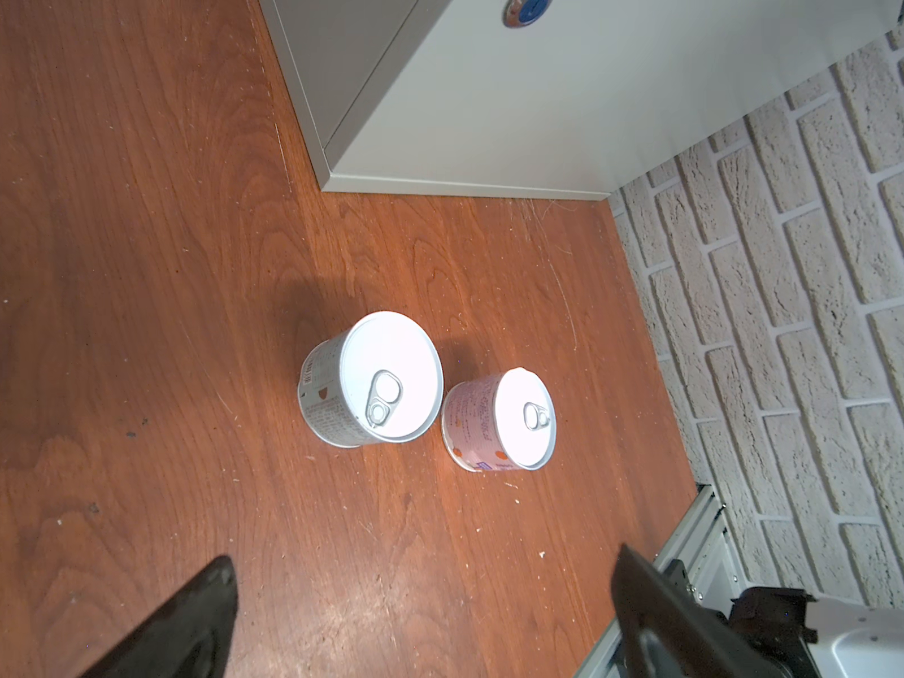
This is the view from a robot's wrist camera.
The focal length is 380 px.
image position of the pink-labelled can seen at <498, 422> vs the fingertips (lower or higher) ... Higher.
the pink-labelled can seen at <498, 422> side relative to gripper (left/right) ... Right.
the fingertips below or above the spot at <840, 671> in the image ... Above.
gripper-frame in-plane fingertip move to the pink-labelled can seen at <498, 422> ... Right: 2.2 inches; down: 3.2 inches.
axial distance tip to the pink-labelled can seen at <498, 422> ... 6.6 inches.
